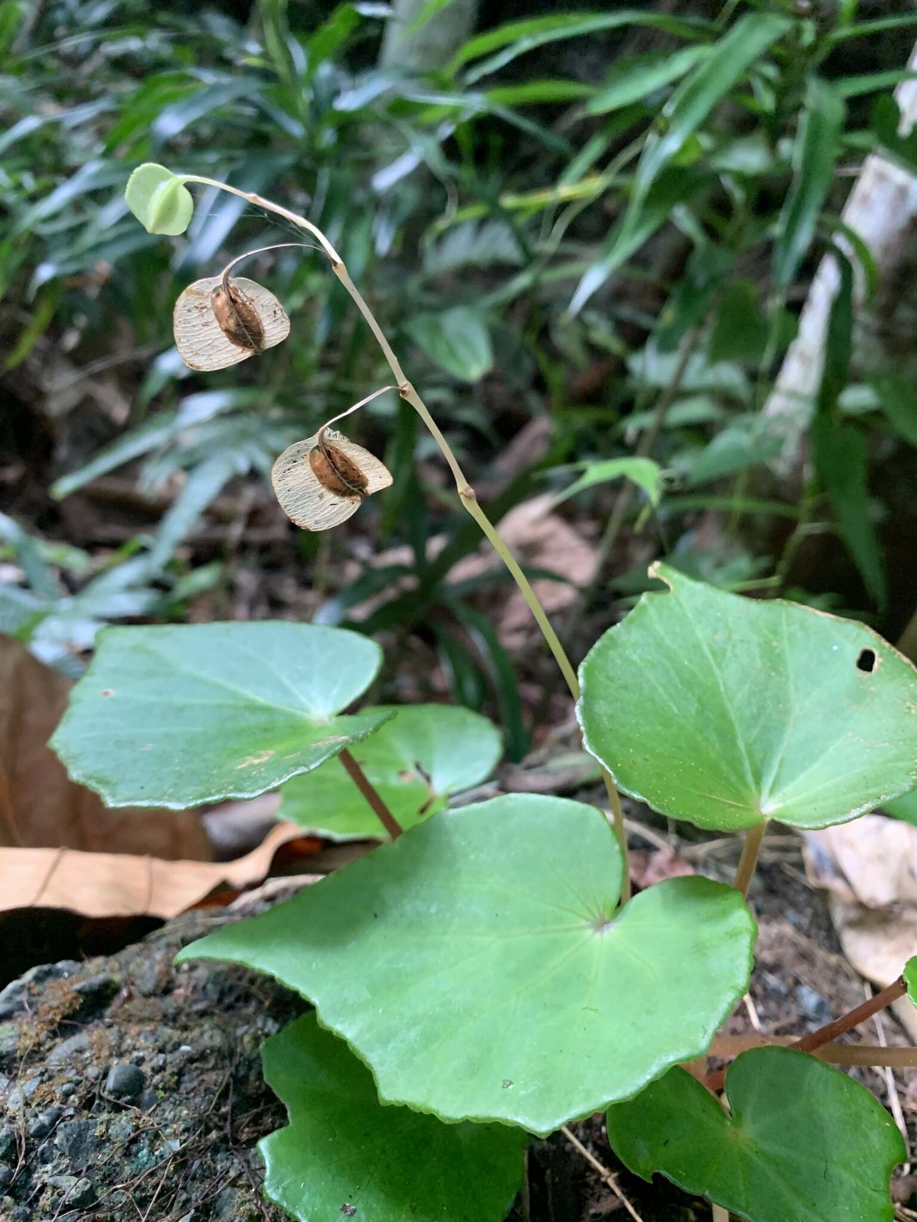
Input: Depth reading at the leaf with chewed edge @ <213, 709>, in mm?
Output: 173 millimetres
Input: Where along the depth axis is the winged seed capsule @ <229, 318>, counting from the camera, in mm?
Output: 123 millimetres
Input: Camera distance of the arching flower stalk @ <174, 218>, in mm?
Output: 123 millimetres
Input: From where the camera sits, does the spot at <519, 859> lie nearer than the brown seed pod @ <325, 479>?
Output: no
